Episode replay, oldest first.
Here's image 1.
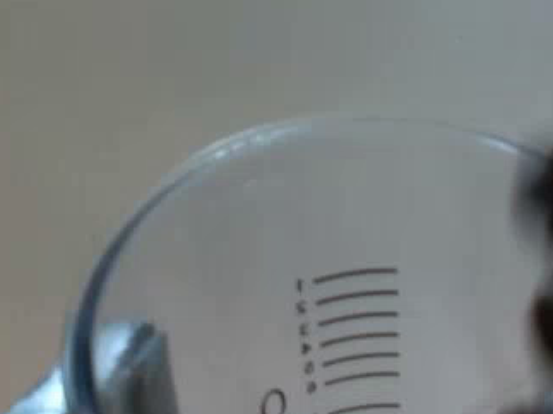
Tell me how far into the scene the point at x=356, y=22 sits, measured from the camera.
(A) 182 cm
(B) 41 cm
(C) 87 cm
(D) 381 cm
C
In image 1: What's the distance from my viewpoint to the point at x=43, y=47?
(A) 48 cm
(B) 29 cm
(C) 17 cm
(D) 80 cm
D
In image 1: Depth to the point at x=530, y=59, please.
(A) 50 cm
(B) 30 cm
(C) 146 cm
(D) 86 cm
D
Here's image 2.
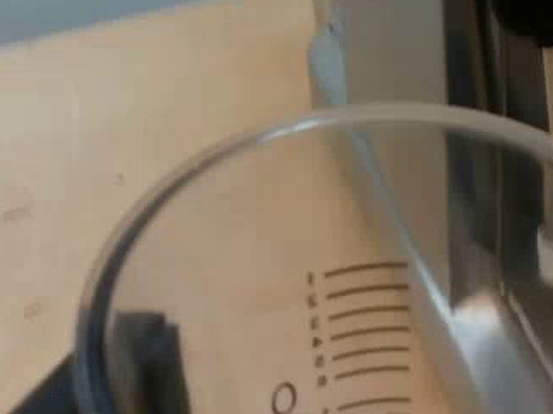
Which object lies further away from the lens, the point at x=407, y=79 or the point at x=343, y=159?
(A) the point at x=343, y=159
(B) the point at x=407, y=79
B
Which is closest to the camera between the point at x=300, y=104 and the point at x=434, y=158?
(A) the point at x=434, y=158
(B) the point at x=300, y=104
A
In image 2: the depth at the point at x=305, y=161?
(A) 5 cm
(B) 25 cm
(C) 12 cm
C
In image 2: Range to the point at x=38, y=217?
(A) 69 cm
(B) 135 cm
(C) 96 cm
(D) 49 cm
D
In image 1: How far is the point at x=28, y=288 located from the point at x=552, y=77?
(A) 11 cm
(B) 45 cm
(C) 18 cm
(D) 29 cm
B
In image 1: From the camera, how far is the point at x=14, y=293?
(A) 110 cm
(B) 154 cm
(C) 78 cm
C
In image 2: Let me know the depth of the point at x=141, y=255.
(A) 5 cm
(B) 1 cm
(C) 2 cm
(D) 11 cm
D
